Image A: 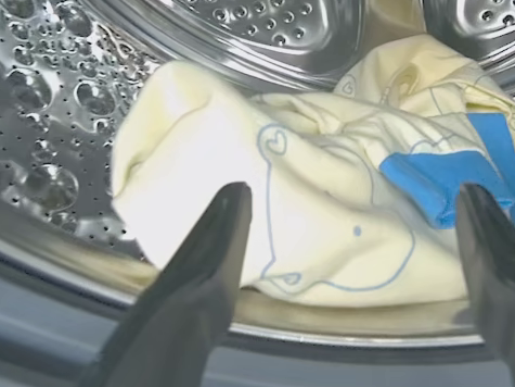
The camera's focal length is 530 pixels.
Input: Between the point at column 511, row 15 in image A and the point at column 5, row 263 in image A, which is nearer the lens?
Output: The point at column 5, row 263 in image A
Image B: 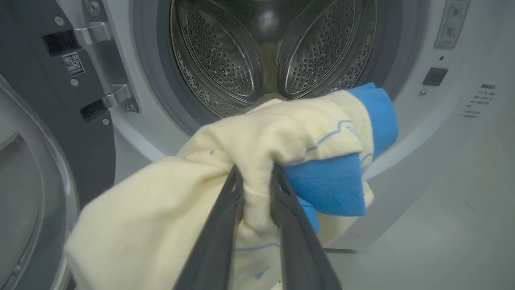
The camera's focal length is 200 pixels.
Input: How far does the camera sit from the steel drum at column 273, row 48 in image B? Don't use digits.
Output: Fifty-five centimetres
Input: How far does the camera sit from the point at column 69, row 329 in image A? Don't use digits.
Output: Eighteen centimetres
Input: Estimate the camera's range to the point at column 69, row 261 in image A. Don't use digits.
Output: Nineteen centimetres
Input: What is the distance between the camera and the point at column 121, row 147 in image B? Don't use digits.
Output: Twenty-nine centimetres
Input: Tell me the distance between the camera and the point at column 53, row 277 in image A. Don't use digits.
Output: Nineteen centimetres
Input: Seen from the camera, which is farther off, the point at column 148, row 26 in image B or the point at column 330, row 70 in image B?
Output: The point at column 330, row 70 in image B
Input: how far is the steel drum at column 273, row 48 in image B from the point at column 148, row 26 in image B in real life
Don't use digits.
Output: Forty-one centimetres
